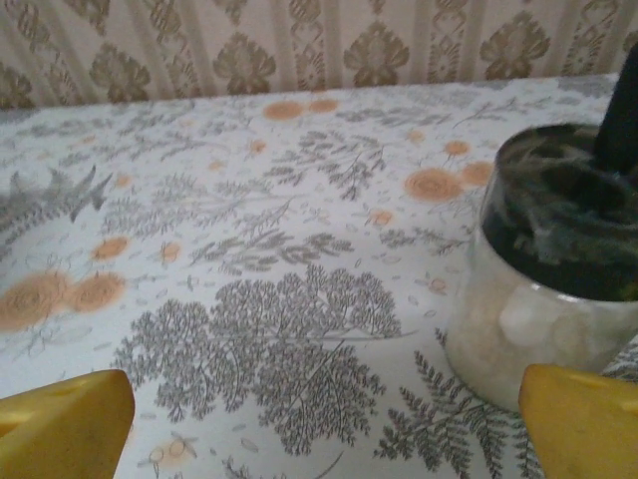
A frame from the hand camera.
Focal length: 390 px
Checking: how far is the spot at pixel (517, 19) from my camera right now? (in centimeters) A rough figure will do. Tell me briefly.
38 cm or so.
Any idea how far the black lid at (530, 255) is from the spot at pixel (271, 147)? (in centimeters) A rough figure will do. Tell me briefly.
Approximately 27 cm.
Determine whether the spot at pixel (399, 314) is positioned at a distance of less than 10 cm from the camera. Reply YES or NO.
NO
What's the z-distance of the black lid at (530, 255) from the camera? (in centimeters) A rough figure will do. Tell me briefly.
About 12 cm.
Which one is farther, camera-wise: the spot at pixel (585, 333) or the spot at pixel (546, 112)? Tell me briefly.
The spot at pixel (546, 112) is further.
